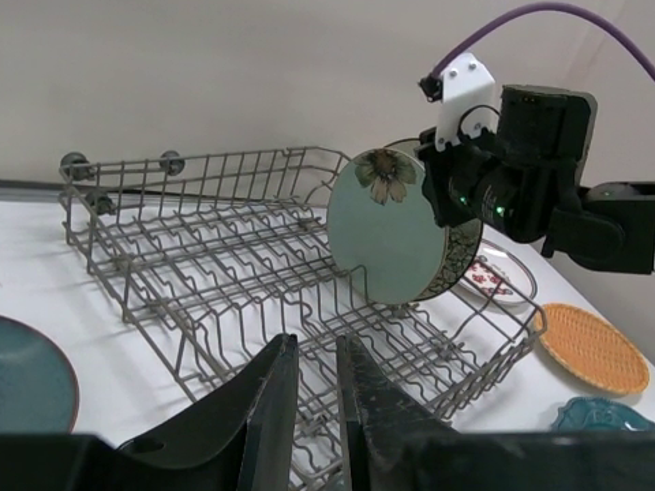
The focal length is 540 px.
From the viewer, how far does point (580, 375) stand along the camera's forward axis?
692mm

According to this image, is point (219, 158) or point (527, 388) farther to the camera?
point (219, 158)

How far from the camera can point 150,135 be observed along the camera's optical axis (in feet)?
2.386

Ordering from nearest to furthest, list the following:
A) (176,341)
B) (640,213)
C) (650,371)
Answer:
(640,213), (176,341), (650,371)

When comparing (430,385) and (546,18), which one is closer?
(430,385)

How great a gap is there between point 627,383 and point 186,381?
0.588 meters

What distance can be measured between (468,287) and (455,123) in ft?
1.210

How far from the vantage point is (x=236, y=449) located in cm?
7.1

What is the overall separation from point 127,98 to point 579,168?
1.767 ft

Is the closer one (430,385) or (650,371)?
(430,385)

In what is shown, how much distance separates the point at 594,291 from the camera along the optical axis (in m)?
0.950

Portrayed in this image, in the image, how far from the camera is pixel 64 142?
27.09 inches

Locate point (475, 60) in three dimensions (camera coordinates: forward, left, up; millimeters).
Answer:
(485, -132, 164)

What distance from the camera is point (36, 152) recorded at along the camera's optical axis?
2.233ft

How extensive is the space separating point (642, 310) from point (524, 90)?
632 millimetres

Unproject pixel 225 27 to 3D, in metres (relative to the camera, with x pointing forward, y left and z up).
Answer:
(0.689, 0.127, 0.271)

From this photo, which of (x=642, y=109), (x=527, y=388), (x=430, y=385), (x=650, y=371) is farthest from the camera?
(x=642, y=109)

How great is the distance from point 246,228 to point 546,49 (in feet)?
1.969

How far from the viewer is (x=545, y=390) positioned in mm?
670

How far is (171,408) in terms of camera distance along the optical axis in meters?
0.483

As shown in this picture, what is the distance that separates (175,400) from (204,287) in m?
0.170

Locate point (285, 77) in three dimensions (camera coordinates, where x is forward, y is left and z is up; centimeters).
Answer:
(75.8, 5.8, 23.2)

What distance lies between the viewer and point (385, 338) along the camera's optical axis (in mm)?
655
